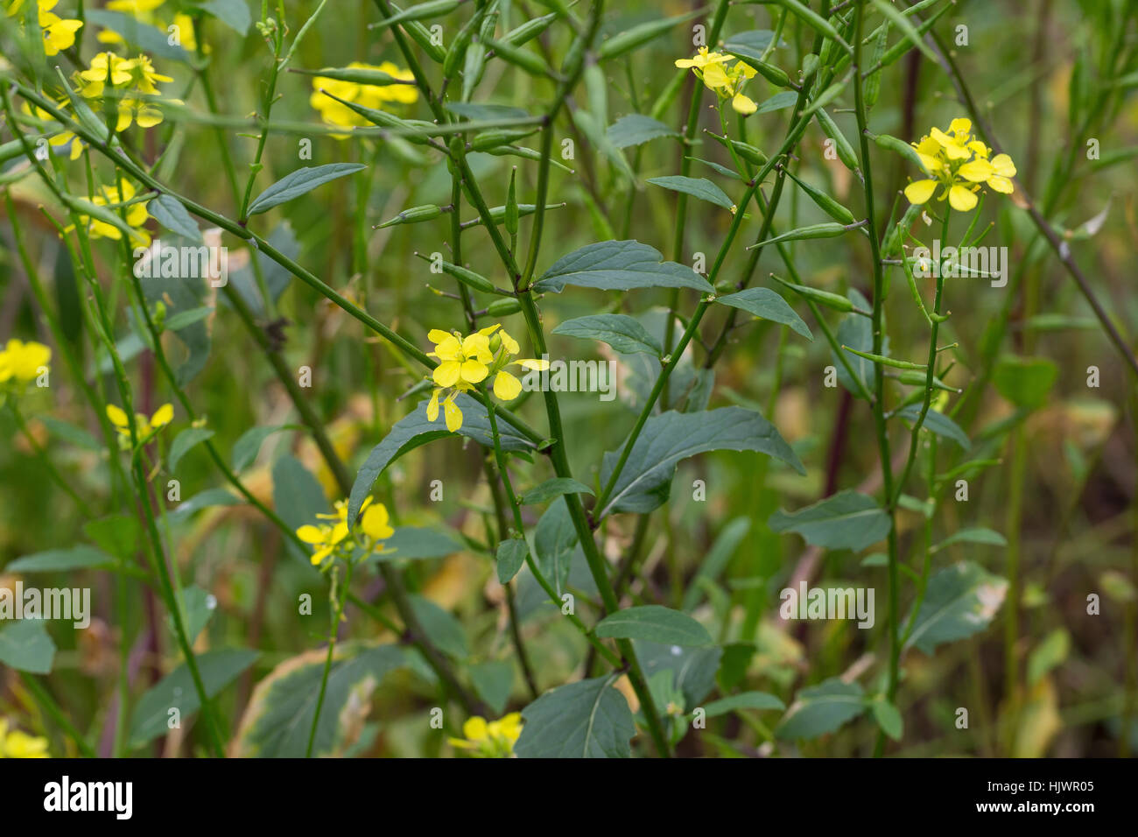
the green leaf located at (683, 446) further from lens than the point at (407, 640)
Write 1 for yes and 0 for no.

0

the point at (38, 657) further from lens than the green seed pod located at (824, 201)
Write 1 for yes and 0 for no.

1

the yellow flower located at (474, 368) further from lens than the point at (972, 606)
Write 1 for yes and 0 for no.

0

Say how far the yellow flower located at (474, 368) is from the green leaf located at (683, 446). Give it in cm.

Around 8.7 cm.

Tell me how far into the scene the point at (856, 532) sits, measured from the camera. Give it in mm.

That's 454 mm.

